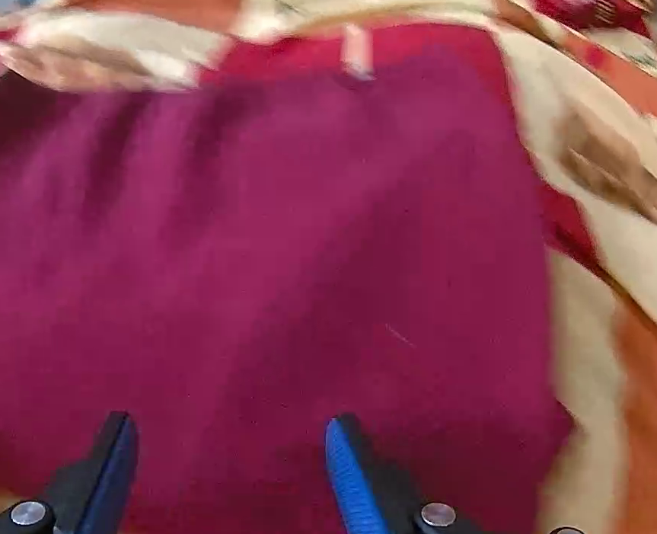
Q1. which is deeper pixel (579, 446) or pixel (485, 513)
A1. pixel (579, 446)

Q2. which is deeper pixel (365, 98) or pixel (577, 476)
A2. pixel (365, 98)

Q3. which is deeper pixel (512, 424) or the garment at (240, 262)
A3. garment at (240, 262)

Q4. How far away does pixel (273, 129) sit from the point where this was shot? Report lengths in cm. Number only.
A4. 24.6

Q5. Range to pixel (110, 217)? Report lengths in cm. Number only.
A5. 22.7

